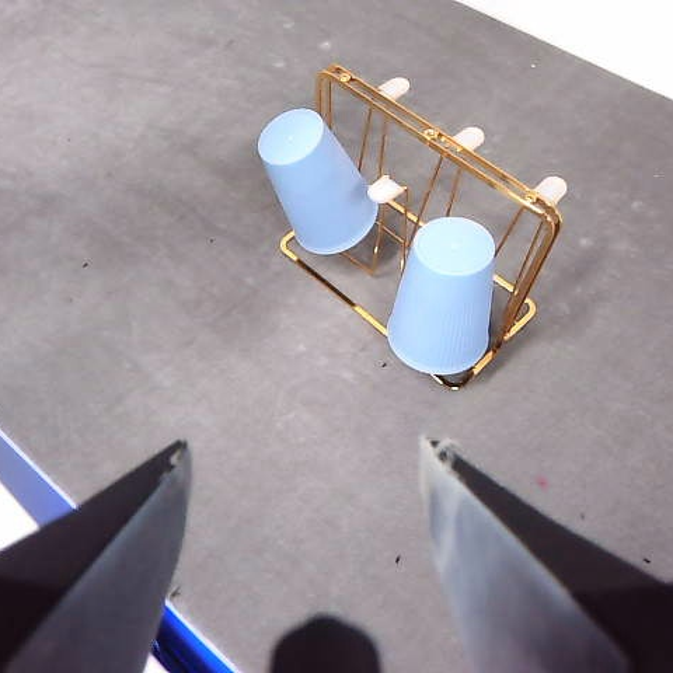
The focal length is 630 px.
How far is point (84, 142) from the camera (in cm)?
68.6
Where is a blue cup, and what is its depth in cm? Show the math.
Pixel: (320, 185)
Endpoints: (280, 198), (352, 162)
Apparent size = sqrt((352 - 280)^2 + (198 - 162)^2) = 80 px
True size: about 6.0 cm
Depth = focal length * true size / apparent size = 630 * 6.0 / 80 = 47.2 cm
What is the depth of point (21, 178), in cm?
65.4
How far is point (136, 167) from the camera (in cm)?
66.9
